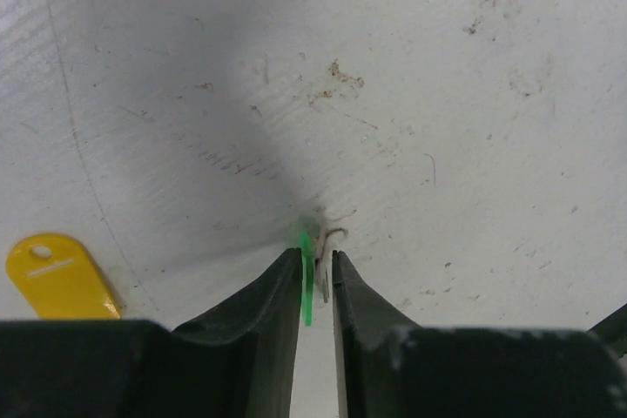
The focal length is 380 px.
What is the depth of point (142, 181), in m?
0.123
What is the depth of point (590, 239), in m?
0.263
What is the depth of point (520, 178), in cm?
19.7
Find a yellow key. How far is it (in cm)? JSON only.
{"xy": [53, 272], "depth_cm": 12.4}
